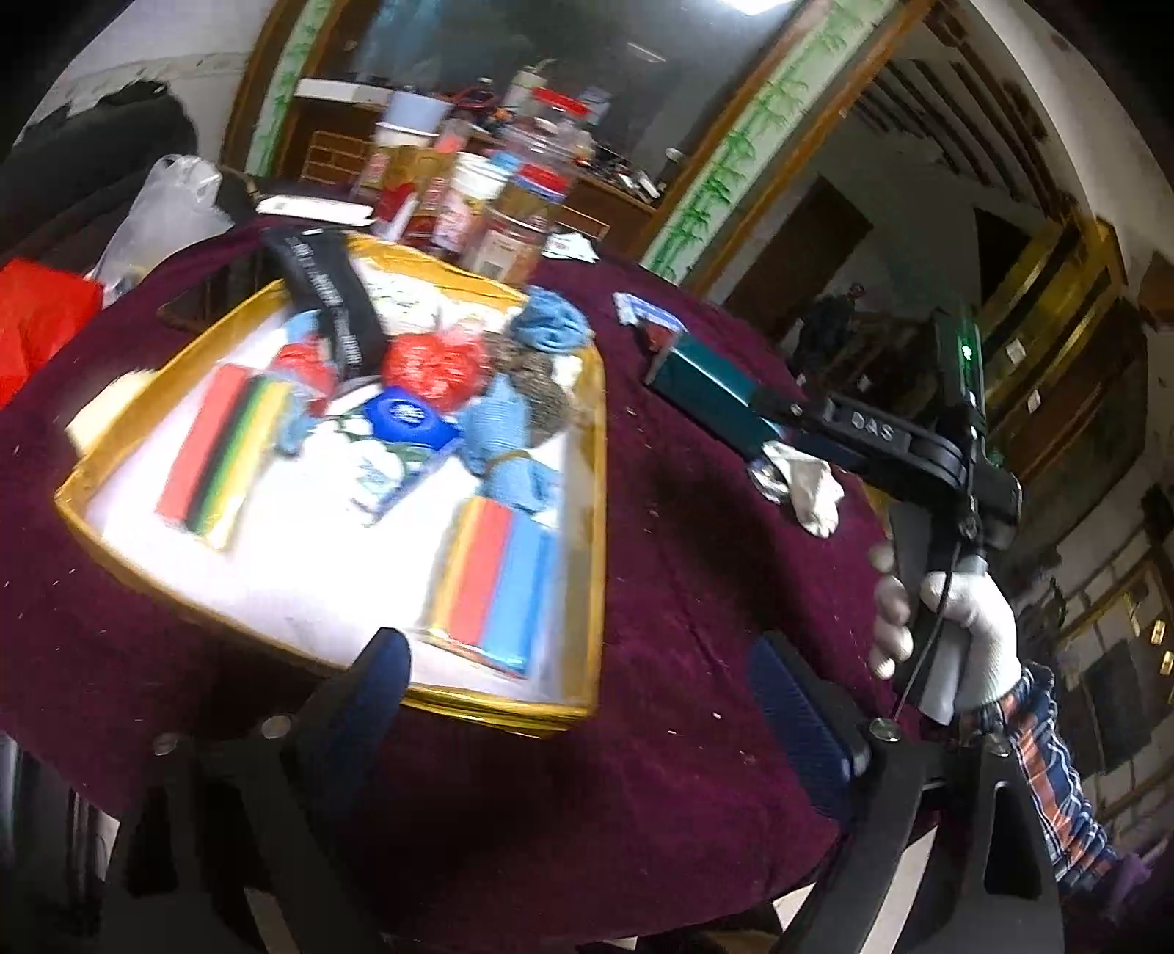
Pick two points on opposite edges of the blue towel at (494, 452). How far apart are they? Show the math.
Actual size: about 3.7 cm
Edge pixels: (465, 465), (527, 439)
Size in the image = sqrt((527 - 465)^2 + (465 - 439)^2) = 67 px
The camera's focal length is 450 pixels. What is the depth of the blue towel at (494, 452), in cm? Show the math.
Depth = focal length * actual size / size in the image = 450 * 3.7 / 67 = 24.9 cm
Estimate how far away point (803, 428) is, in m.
0.221
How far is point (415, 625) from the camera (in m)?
0.177
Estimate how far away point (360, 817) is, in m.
0.116
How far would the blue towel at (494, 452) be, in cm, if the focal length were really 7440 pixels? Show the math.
Depth = focal length * actual size / size in the image = 7440 * 3.7 / 67 = 410.9 cm
